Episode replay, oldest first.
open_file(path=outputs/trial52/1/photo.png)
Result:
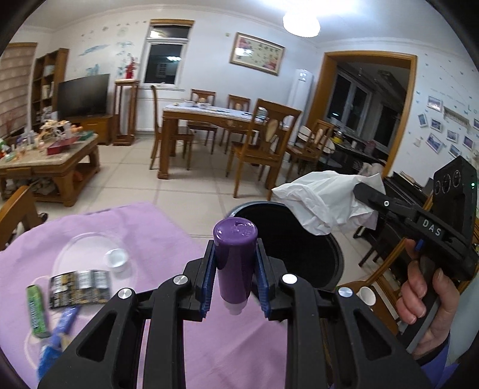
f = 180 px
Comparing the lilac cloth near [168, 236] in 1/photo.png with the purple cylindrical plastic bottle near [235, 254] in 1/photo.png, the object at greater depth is the lilac cloth.
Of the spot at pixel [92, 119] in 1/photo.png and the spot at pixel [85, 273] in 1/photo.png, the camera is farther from the spot at pixel [92, 119] in 1/photo.png.
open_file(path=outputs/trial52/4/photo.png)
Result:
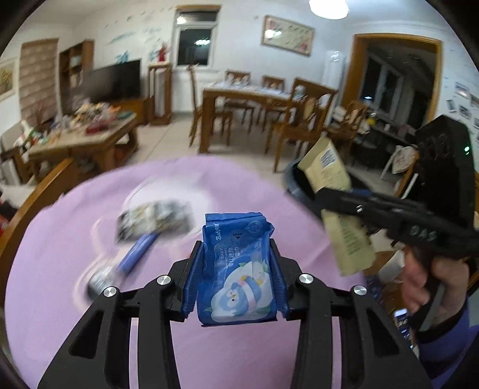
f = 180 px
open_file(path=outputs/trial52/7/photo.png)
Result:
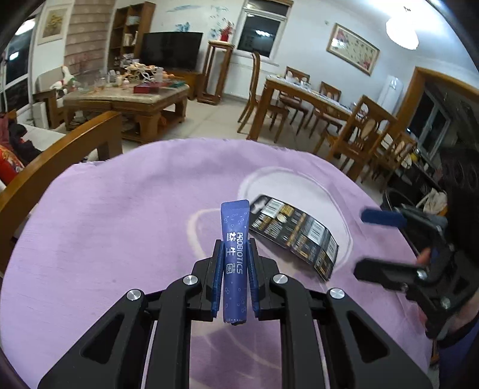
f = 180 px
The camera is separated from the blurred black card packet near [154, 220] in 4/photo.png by 0.26 m.
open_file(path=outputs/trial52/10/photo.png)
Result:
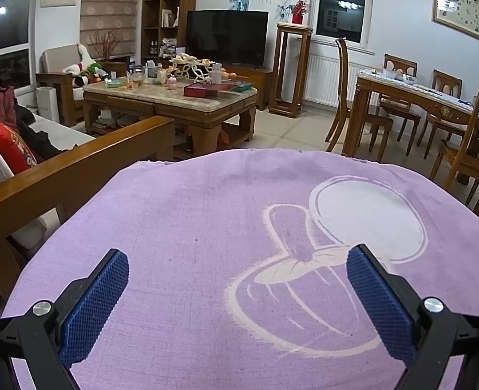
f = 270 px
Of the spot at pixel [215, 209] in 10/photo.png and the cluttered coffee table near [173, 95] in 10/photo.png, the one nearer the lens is the spot at pixel [215, 209] in 10/photo.png.
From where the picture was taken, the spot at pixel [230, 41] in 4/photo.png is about 2.39 m away.
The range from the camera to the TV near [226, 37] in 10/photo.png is 3.15 m.
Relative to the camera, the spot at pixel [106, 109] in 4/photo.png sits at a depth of 1.41 m.
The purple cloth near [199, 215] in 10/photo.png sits 0.31 m from the camera.
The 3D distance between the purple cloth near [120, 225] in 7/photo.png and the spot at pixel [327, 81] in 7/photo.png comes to 3.67 m.
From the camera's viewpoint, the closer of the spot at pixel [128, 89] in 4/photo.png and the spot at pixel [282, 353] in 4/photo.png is the spot at pixel [282, 353] in 4/photo.png.
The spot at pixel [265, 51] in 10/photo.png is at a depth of 3.10 m.
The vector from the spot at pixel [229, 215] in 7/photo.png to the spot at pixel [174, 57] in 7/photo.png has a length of 3.46 m.
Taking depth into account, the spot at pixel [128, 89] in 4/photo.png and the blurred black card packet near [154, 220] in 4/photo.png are 3.39 m apart.
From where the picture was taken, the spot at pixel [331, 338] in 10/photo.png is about 0.19 m away.
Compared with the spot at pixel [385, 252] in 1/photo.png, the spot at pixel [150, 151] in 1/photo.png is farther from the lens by 1.20 m.
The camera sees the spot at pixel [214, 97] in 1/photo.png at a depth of 2.92 m.
